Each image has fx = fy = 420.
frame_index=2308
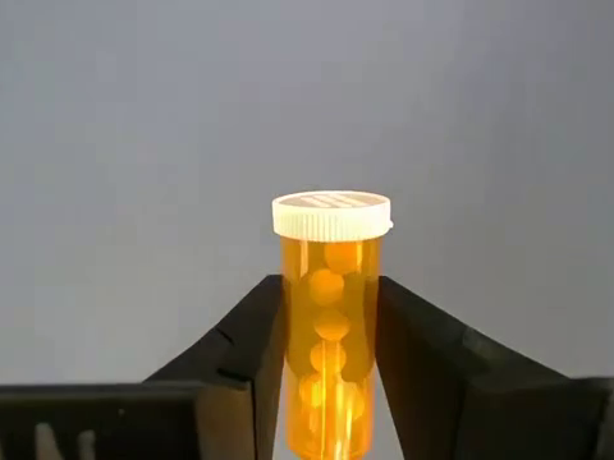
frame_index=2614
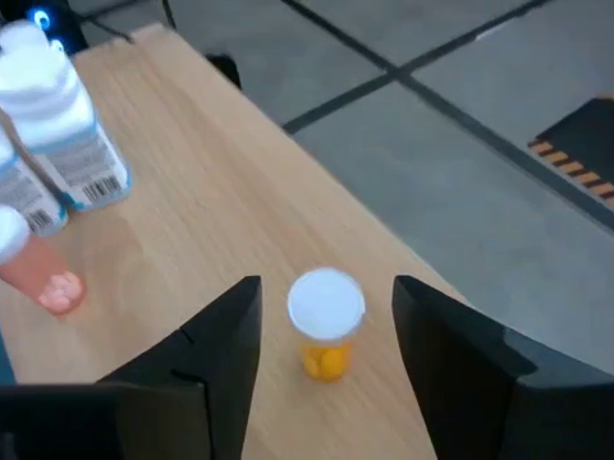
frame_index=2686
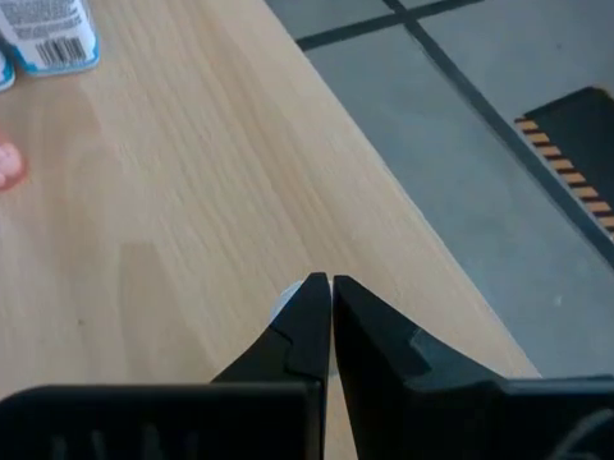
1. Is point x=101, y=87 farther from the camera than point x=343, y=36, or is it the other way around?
point x=343, y=36
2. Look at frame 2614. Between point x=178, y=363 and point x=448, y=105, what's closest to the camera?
point x=178, y=363
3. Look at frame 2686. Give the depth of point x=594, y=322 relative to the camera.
1.229 m
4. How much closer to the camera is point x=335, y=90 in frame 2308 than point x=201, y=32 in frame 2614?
1.934 m
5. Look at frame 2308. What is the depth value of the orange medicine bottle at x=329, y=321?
0.085 m
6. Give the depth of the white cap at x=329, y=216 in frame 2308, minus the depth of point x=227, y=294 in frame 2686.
-0.086 m
